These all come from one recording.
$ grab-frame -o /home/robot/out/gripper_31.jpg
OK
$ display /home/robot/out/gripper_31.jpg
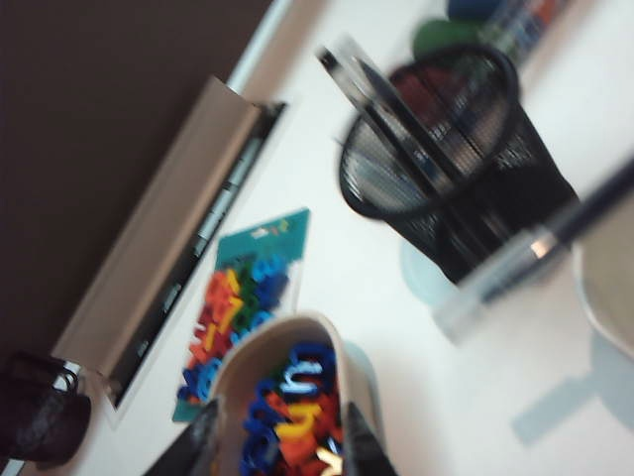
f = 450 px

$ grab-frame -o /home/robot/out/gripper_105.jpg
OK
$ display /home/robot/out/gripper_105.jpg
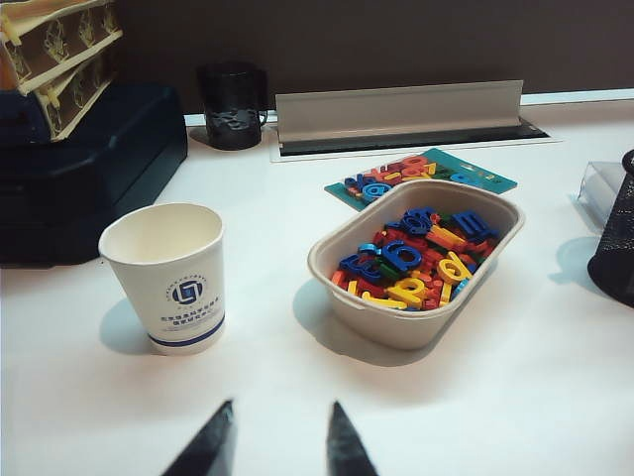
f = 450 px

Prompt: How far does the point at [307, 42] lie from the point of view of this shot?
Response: Approx. 63.0cm.

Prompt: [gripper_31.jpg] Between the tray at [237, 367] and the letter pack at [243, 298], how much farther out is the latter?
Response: Approx. 8.5cm.

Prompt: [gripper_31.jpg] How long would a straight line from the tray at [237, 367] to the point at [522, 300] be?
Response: Approx. 18.0cm.

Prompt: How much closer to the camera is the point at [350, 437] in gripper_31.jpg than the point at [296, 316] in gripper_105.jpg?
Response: 25.3cm.

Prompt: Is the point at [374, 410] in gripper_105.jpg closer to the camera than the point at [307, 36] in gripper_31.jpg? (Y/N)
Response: Y.

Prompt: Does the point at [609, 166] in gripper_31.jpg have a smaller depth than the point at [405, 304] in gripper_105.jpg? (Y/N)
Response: Y.

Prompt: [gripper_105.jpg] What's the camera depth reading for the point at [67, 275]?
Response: Approx. 38.9cm.

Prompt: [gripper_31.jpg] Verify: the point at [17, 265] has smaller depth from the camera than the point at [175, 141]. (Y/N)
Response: Y.

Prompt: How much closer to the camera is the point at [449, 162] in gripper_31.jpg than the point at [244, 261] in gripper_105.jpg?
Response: 17.5cm.

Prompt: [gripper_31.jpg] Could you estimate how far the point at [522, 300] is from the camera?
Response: Approx. 23.7cm.

